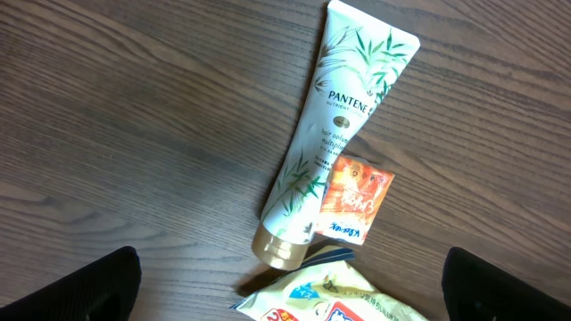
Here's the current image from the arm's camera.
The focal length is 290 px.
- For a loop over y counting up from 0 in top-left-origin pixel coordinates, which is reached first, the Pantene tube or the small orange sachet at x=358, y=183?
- The Pantene tube
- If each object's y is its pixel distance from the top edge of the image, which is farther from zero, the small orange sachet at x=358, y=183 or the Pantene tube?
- The small orange sachet
